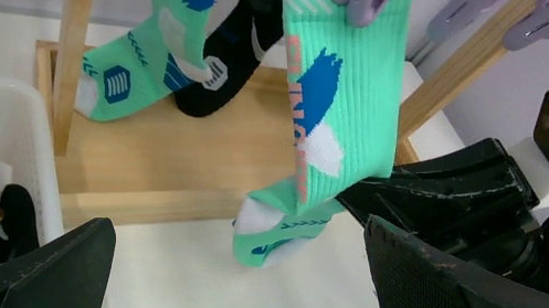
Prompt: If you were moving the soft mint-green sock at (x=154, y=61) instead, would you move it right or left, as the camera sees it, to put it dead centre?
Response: right

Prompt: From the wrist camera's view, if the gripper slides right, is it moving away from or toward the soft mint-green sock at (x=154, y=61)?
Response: away from

